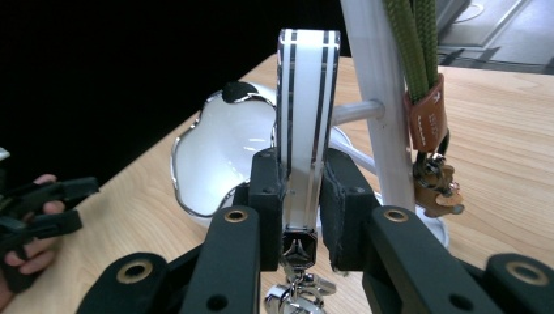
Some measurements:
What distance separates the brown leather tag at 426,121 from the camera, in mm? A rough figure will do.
It's roughly 123 mm from the lens.
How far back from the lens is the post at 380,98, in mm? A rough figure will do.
The camera is 122 mm from the post at 380,98.
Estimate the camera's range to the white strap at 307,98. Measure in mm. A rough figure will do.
Approximately 82 mm.
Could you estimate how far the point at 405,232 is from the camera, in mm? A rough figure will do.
It's 64 mm away.
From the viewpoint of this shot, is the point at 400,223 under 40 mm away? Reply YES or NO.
NO.
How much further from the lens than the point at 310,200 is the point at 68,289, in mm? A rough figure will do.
The point at 68,289 sits 222 mm further back.
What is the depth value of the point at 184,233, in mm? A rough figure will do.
Roughly 312 mm from the viewpoint.
